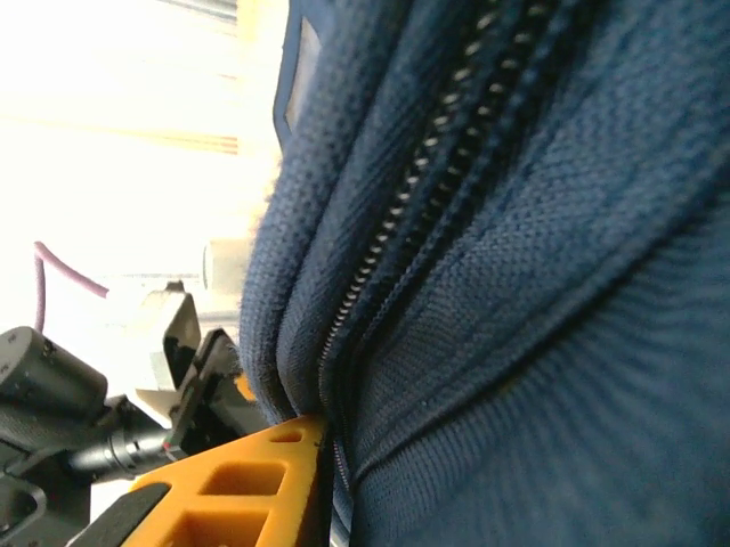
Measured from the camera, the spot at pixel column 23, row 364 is 23.3 centimetres away.
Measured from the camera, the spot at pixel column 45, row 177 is 62.1 centimetres away.
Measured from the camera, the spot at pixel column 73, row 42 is 60.4 centimetres away.
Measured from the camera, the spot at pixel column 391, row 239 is 6.4 centimetres away.
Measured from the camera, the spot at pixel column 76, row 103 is 61.1 centimetres away.
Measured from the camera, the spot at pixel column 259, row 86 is 59.7 centimetres away.
